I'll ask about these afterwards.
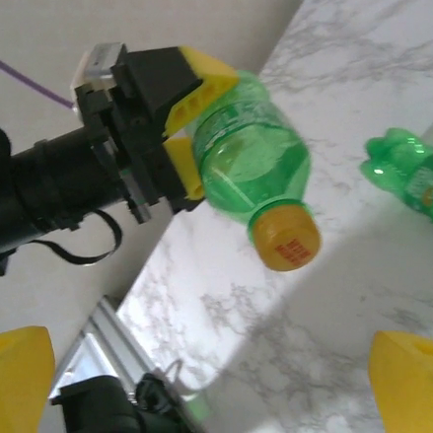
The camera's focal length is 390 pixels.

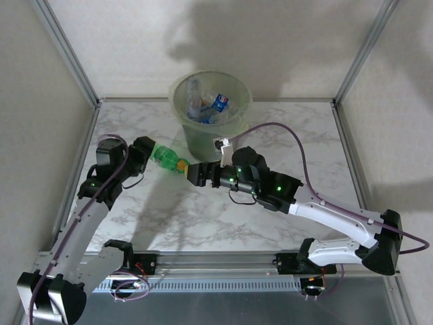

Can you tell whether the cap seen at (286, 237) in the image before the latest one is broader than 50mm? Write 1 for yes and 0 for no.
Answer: 0
